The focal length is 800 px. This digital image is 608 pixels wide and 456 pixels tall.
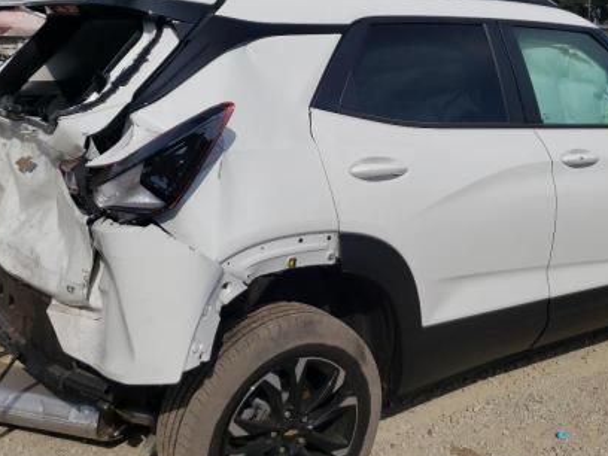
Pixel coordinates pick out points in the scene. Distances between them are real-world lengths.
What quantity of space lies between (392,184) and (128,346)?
3.43ft

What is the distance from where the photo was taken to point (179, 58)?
2.53 m

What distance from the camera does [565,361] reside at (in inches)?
165

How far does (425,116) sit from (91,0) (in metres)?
1.29

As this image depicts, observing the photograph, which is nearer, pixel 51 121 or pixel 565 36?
pixel 51 121

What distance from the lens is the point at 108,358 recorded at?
94.9 inches

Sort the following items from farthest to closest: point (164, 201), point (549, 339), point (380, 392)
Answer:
point (549, 339) → point (380, 392) → point (164, 201)

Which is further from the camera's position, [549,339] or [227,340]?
[549,339]

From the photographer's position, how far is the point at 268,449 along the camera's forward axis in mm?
2695

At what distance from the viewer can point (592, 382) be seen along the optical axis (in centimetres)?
397

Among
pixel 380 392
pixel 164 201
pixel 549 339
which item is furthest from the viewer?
pixel 549 339

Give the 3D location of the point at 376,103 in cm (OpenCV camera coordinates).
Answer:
(26, -45, 288)

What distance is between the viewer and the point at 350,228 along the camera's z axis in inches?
106

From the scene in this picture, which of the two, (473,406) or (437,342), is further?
(473,406)

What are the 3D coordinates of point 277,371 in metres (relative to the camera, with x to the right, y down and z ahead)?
(-0.08, 0.47, 2.65)

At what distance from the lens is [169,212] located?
237cm

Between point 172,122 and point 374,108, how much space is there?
80 cm

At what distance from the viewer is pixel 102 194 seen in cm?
238

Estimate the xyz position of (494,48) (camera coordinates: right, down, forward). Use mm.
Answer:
(798, -754, 3278)

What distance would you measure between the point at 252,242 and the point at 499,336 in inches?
52.2

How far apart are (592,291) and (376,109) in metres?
1.46

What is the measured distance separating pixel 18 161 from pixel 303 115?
106 cm

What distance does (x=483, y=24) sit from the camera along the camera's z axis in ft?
10.8
